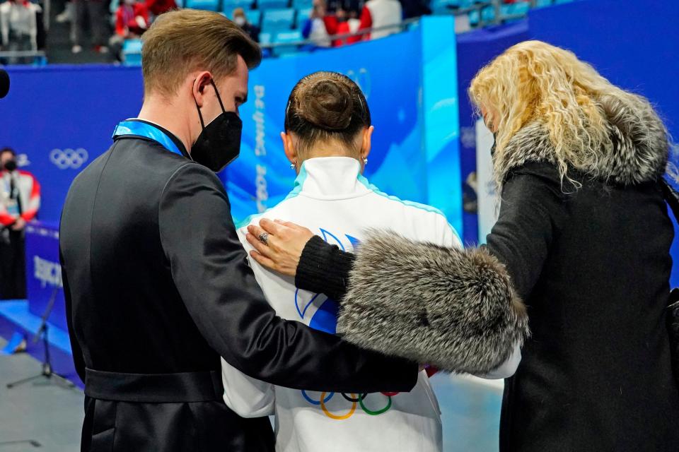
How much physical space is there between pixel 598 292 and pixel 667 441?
35 cm

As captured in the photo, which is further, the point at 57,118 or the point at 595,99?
the point at 57,118

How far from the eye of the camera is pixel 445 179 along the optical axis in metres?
7.95

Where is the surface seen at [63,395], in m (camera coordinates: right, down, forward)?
(-2.02, 1.24, 5.75)

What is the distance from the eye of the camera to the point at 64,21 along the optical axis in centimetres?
1549

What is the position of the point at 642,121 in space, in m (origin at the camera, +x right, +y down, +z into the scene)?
(0.61, -0.21, 1.59)

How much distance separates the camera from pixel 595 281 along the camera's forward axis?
5.09 feet

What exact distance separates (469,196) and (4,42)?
29.8ft

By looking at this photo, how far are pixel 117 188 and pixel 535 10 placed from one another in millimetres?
4901

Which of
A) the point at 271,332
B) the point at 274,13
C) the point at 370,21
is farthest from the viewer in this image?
the point at 274,13

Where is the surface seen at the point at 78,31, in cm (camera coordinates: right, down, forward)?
(-480, -359, 1450)

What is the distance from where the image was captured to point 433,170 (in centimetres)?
795

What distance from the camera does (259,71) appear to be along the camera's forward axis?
440 inches

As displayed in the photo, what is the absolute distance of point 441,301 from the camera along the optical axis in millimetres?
1385

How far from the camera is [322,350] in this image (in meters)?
1.42

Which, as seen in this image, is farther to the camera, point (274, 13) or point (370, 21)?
point (274, 13)

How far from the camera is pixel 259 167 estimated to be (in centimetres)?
1141

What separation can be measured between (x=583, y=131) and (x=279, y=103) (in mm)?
9651

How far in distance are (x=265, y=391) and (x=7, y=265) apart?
930 centimetres

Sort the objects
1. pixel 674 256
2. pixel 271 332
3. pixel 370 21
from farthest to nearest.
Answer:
1. pixel 370 21
2. pixel 674 256
3. pixel 271 332

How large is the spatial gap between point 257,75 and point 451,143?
170 inches

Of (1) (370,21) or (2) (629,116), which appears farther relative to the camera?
(1) (370,21)

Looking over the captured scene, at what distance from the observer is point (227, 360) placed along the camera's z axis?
4.65 ft
